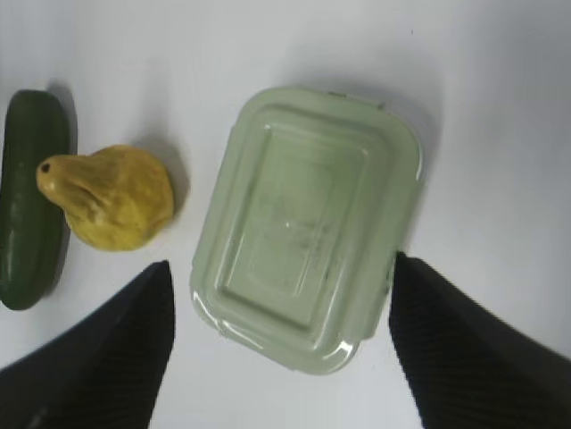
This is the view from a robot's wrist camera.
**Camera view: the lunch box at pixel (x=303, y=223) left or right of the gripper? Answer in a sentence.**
That's right.

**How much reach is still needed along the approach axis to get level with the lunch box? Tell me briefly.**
About 9.2 centimetres along the axis.

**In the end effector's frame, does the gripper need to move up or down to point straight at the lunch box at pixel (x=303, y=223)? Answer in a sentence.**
It's down.

